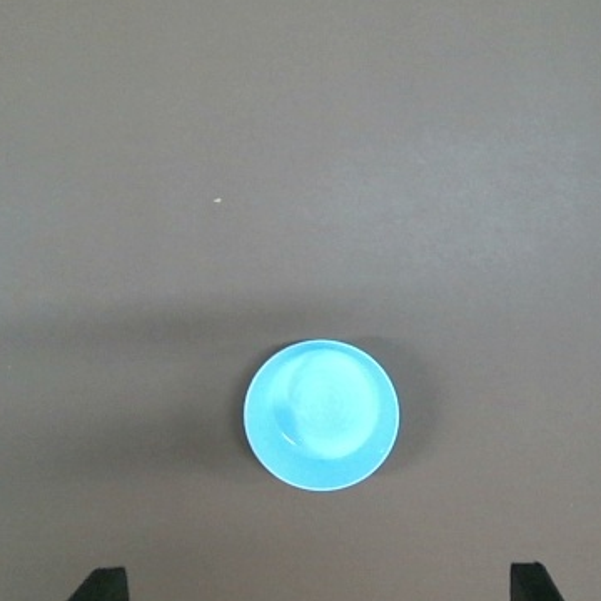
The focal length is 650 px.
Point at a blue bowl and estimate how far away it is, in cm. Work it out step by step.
Pixel: (319, 404)
Edge pixels: (244, 414), (398, 414)
Apparent size = 398 - 244 = 154 px
Physical size ≈ 12.4 cm
Distance from the camera = focal length × physical size / apparent size = 650 × 12.4 / 154 = 52.3 cm
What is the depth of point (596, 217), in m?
0.53
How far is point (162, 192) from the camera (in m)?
0.52
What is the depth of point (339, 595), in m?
0.57
